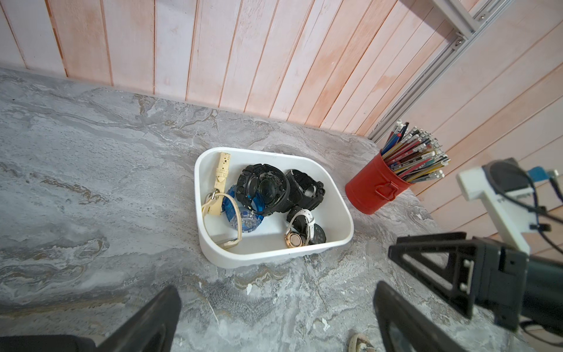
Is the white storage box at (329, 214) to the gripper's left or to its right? right
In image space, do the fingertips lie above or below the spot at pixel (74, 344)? above
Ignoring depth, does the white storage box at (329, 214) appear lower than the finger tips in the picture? no
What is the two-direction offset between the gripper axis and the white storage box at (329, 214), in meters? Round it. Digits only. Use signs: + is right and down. 0.10, 0.12
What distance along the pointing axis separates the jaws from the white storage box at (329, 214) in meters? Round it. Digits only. 0.23
